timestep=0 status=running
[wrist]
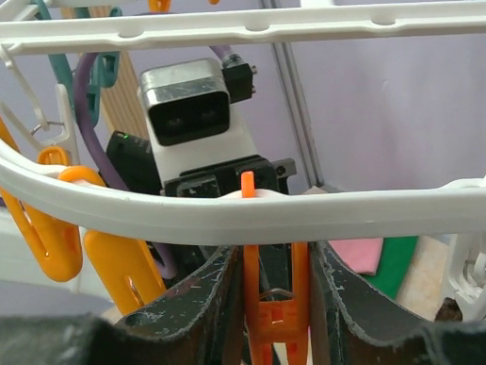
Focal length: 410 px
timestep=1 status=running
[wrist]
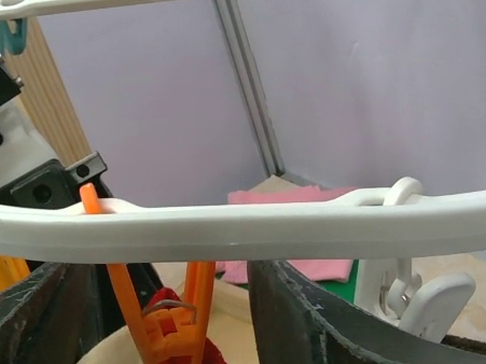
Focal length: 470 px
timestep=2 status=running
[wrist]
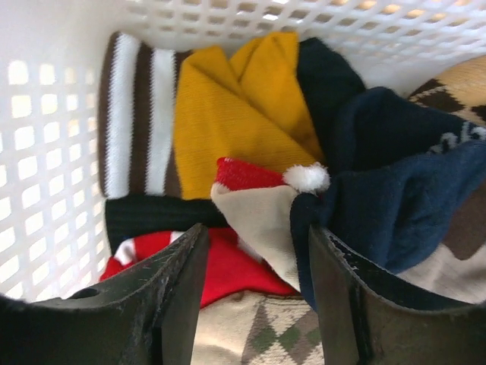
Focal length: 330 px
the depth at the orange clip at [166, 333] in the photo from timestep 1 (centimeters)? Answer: 14.8
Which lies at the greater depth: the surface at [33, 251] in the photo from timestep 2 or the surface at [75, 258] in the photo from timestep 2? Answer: surface at [75, 258] in the photo from timestep 2
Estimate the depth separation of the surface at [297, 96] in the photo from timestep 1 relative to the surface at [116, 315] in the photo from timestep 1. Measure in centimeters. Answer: 63.5
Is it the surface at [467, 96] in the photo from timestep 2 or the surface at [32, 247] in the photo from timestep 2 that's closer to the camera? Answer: surface at [32, 247] in the photo from timestep 2
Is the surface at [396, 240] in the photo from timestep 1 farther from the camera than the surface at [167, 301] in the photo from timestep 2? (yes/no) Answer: Yes
